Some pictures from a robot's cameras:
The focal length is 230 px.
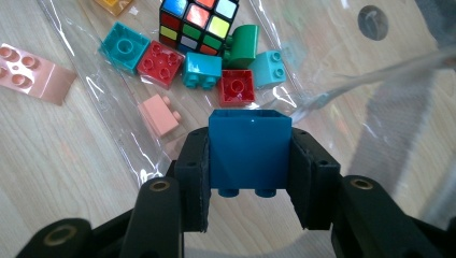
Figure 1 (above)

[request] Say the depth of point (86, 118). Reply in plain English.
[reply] Somewhere near 20.7 cm.
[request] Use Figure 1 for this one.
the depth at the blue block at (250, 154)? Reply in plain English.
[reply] It's 8.8 cm away.
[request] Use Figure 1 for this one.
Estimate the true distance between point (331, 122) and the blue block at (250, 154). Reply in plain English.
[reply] I get 21.7 cm.
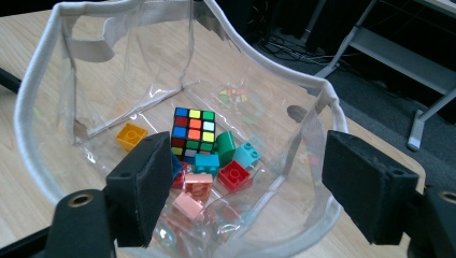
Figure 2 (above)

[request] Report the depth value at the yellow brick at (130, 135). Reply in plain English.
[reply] It's 32.2 cm away.
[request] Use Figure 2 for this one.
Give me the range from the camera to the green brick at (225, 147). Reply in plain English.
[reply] Its depth is about 31.6 cm.
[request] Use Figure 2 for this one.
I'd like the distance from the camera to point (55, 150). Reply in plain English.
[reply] I'd say 30.2 cm.
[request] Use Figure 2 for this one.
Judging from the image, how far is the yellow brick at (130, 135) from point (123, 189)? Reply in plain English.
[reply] Best guess: 27.7 cm.
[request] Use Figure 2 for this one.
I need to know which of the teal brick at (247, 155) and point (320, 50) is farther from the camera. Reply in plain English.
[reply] Probably point (320, 50).
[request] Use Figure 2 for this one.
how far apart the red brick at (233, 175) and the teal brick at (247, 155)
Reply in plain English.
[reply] My estimate is 3.4 cm.
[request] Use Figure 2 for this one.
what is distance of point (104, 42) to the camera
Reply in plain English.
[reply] Roughly 20.3 cm from the viewpoint.
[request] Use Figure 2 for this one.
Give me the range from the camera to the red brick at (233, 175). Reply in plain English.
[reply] That's 32.4 cm.
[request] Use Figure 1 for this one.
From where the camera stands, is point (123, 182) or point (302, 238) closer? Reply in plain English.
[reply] Going with point (123, 182).
